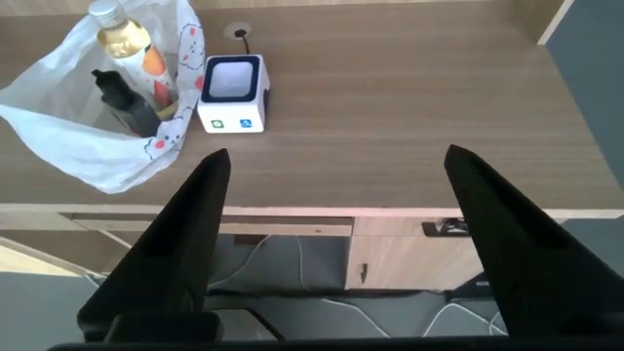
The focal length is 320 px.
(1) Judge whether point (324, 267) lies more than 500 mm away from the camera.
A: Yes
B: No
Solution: A
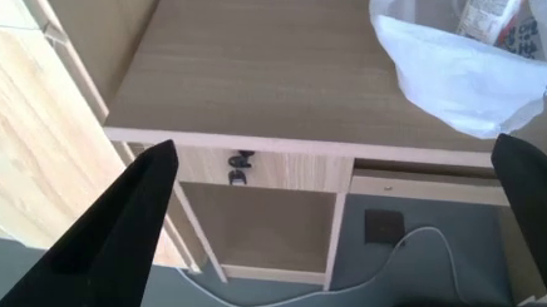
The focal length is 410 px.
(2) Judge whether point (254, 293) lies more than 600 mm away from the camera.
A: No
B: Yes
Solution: B
